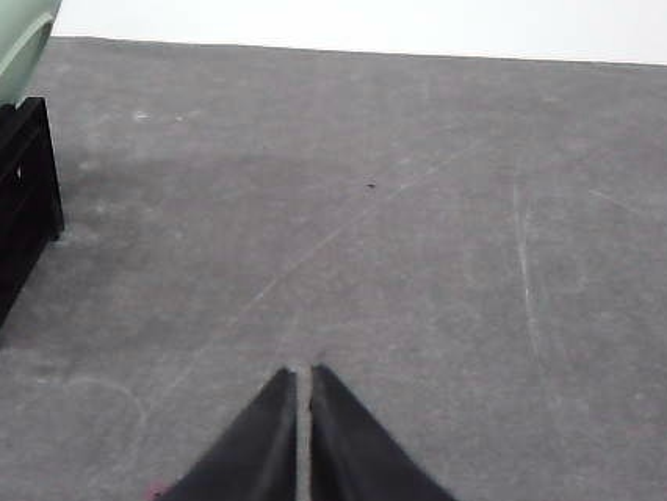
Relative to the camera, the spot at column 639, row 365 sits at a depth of 331 mm.
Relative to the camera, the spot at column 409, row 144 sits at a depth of 522 mm.
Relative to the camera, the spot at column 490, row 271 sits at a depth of 387 mm.
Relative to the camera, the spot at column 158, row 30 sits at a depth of 688 mm.
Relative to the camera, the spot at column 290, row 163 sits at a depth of 483 mm.
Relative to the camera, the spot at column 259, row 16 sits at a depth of 685 mm.
